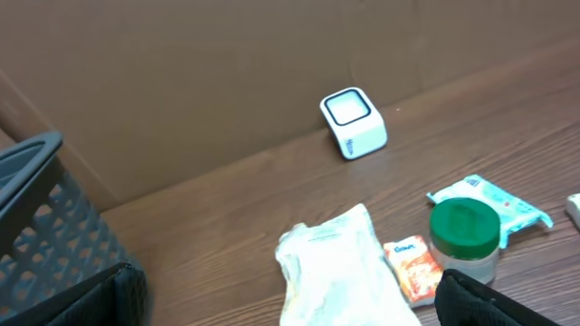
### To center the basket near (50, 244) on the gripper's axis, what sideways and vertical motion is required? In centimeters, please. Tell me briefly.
Move 24.5 cm to the left and 13.5 cm down.

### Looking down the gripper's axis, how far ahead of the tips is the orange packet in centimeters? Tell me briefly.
It's 19.6 cm.

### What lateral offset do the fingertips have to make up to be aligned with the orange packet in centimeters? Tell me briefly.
My estimate is 15.0 cm to the right.

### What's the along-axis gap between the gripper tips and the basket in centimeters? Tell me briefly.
Still 18.1 cm.

